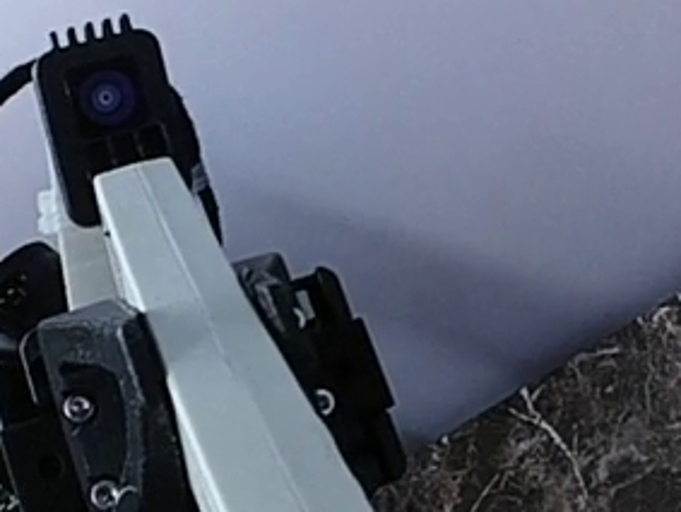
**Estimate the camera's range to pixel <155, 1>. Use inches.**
24.2

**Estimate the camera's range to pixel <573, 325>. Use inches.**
28.9

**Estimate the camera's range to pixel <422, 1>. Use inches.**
24.3

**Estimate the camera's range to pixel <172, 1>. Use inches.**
24.2

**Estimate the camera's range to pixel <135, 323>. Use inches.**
5.3

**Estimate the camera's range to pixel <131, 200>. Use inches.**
7.0

